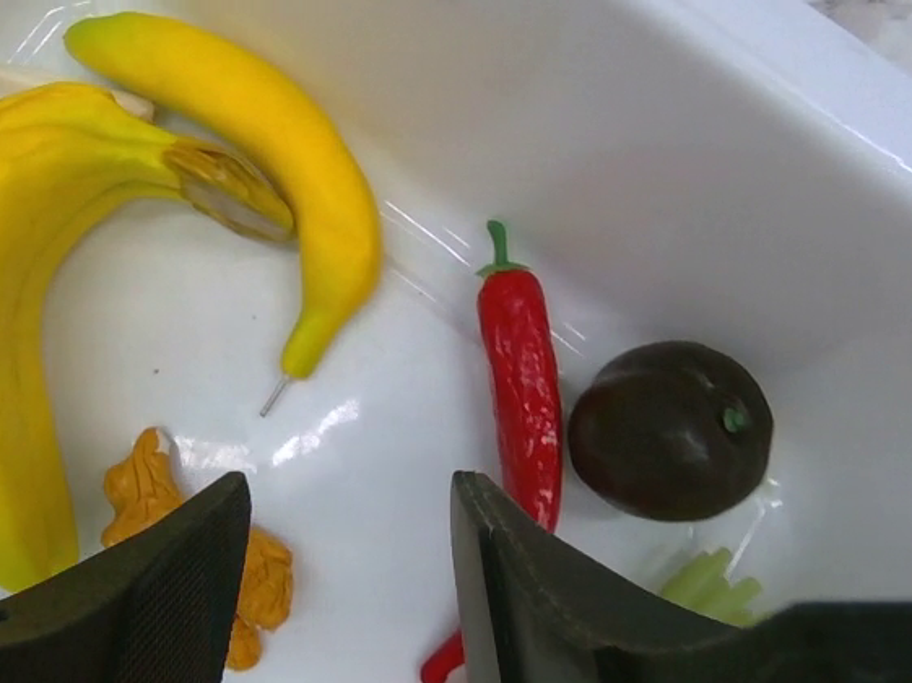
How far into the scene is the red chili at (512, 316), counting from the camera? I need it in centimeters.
approximately 25.5 centimetres
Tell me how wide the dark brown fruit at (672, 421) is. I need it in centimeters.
approximately 6.4 centimetres
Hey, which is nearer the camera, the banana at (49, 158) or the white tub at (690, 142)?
the white tub
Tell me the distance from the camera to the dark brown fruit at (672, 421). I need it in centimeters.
approximately 22.1 centimetres
